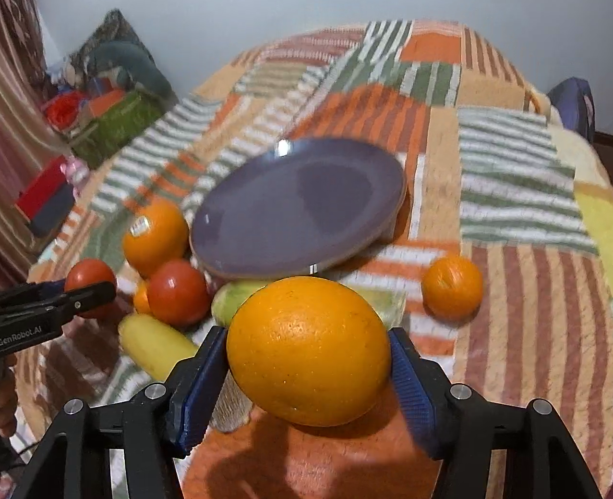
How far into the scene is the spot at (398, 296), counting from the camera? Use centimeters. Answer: In camera coordinates, the spot at (398, 296) has a depth of 14.5 centimeters.
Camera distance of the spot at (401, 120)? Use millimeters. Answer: The estimated depth of the spot at (401, 120) from the camera is 318 millimeters.
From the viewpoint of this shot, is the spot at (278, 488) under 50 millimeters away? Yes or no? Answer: No.
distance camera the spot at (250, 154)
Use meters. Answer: The z-distance from the camera to the spot at (250, 154) is 0.346 meters.
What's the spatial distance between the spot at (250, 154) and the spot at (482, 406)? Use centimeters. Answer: The distance separating the spot at (250, 154) and the spot at (482, 406) is roughly 34.6 centimeters.
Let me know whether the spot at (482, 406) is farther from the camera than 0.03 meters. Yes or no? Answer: Yes.
